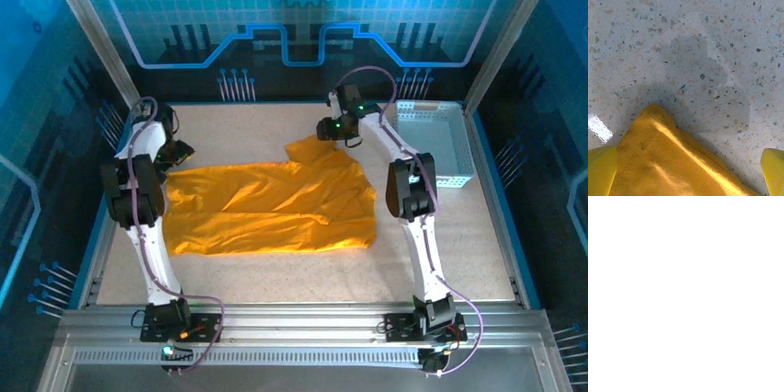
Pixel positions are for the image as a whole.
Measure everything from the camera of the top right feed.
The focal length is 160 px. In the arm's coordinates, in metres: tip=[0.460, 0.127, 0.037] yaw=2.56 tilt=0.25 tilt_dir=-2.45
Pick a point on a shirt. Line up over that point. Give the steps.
Shirt: pixel (662, 163)
Going straight down, the gripper lands at: (686, 139)
Error right in the image ≈ -0.018 m
Error up in the image ≈ -0.020 m
Image right, in the arm's axes = (cos(yaw), sin(yaw)) = (cos(2.56), sin(2.56)) = (-0.836, 0.549)
Image up, in the arm's axes = (-sin(yaw), cos(yaw)) = (-0.549, -0.836)
Move = error right × image right + error up × image up = -0.018 × (-0.836, 0.549) + (-0.020) × (-0.549, -0.836) = (0.026, 0.007) m
New position = tip + move = (0.460, 0.127) + (0.026, 0.007) = (0.486, 0.134) m
Length of the move = √(0.026² + 0.007²) = 0.027 m
Lined up already (within 0.02 m)? 0.027 ≥ 0.02, so no
